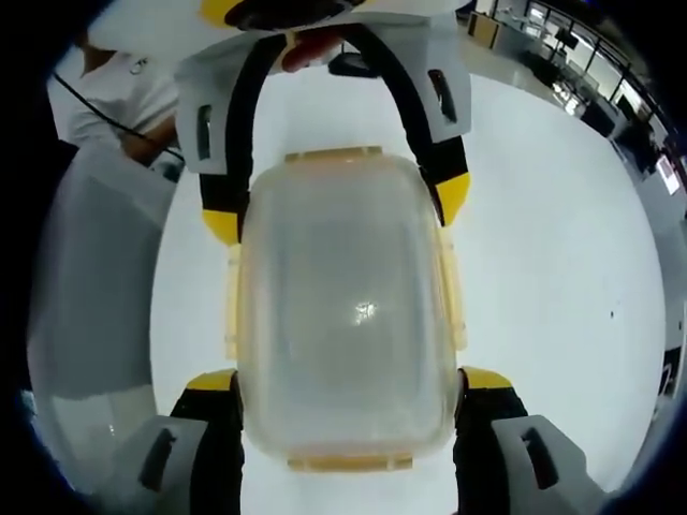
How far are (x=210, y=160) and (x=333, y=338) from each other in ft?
0.400

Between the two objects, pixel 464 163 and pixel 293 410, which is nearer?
pixel 464 163

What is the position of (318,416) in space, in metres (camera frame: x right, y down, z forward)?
(-0.018, 0.097, 0.120)

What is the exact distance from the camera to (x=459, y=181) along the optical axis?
3.87 inches

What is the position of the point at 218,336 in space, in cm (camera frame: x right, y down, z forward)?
(-11.2, 6.3, 16.9)

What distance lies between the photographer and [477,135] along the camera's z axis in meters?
0.226

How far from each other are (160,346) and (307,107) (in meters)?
0.340

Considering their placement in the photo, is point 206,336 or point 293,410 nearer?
point 293,410

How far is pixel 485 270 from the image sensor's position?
0.173 metres

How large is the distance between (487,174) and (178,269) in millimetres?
351

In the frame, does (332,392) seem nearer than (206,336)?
Yes

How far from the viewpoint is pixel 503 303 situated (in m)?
0.164

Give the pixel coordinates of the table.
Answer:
(558, 247)

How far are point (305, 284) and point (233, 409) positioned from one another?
0.309ft

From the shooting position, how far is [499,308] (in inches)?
6.41

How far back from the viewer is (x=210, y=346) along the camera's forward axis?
167mm

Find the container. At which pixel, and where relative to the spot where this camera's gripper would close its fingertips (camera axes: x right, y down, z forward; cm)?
(344, 311), offset (-1.3, -2.5, 1.7)

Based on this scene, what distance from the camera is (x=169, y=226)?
0.208 metres

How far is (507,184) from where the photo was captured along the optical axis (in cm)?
20.1
